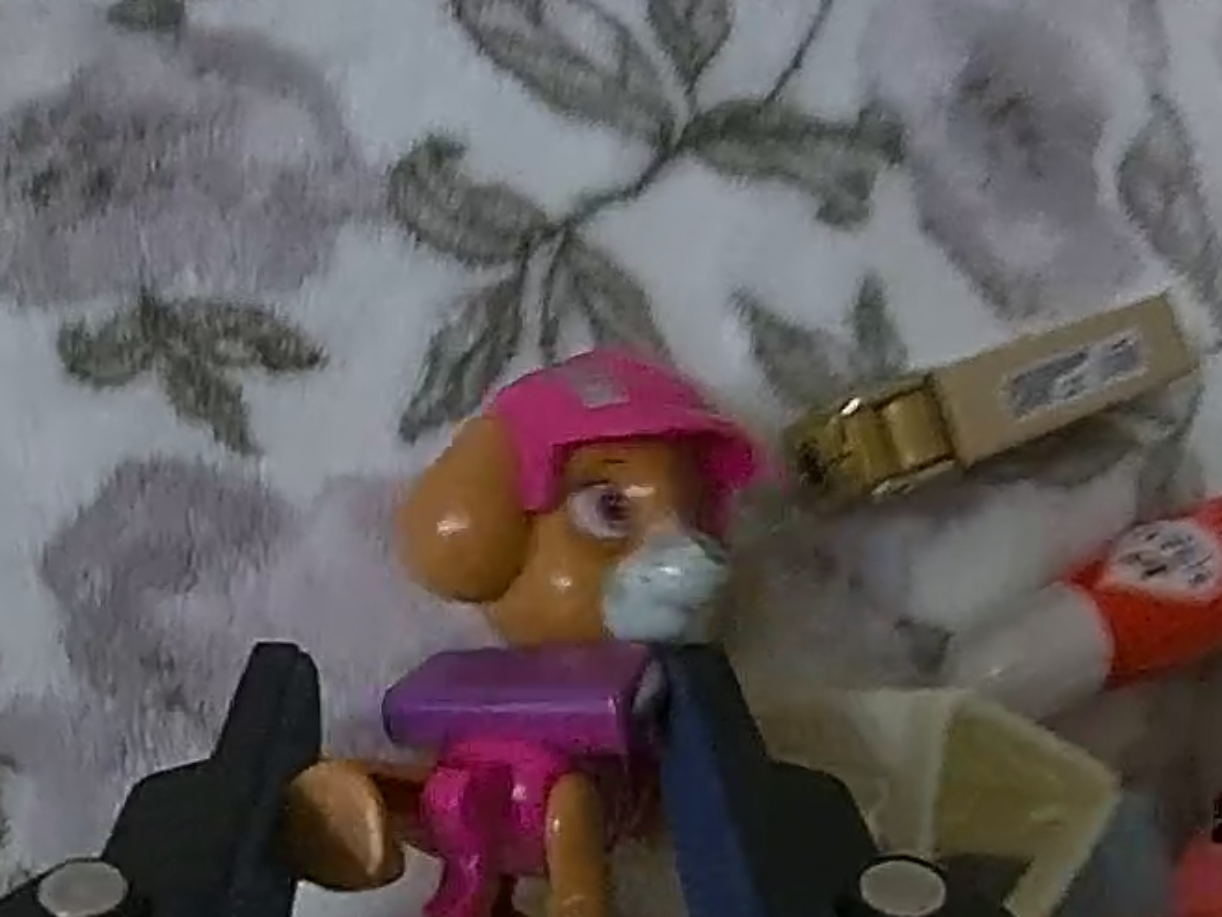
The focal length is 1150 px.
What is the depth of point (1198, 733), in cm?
17.3
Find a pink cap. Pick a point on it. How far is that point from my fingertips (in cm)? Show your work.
Where the fingertips would meet: at (475, 685), depth ≈ 13.1 cm
Pink cap: at (611, 395), depth ≈ 13.3 cm
Forward = object depth − fingertip depth = 13.3 − 13.1 = 0.2 cm
Right of the fingertips ≈ 1.6 cm
Down from the fingertips ≈ -3.4 cm
Straight-line distance = √(forward² + right² + down²) = √(0.2² + 1.6² + (-3.4)²) = 3.8 cm
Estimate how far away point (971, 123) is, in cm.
20.5
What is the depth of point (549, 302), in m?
0.172
